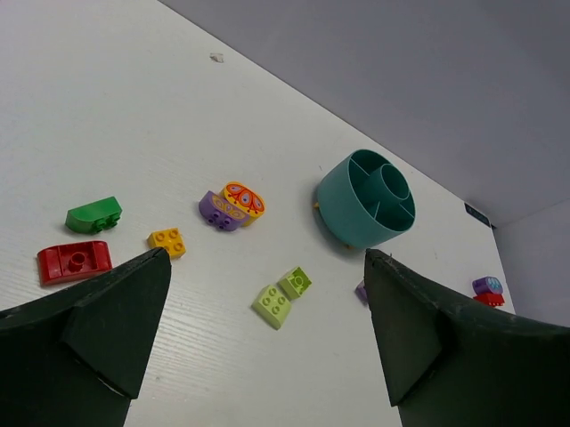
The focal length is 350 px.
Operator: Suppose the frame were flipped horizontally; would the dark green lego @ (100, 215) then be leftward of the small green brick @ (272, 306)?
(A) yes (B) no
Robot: (B)
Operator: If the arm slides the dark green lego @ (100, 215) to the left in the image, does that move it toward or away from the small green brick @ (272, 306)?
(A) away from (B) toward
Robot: (A)
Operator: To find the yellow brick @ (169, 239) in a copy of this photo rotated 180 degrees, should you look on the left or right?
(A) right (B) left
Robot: (A)
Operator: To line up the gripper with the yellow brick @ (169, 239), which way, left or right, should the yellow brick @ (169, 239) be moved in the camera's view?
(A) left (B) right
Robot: (B)
